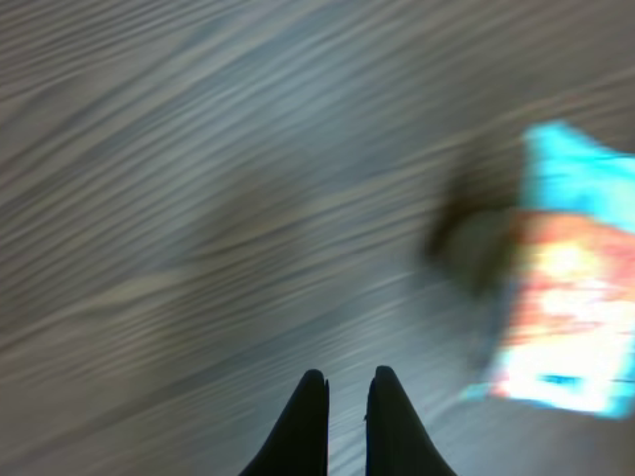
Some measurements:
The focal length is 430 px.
Taking depth into account, the spot at column 122, row 374 and the spot at column 69, row 273 are 7.3 centimetres apart.
In camera coordinates, the spot at column 143, row 124 has a depth of 26.0 centimetres.
From where the picture was taken, the spot at column 69, row 273 is about 26.9 centimetres away.
The spot at column 356, row 304 sits 28.8 centimetres from the camera.
In camera coordinates, the spot at column 61, row 44 has a depth of 24.9 centimetres.
The z-distance from the camera to the spot at column 532, row 452 is 32.0 centimetres.
The camera is separated from the spot at column 619, row 146 by 28.8 centimetres.
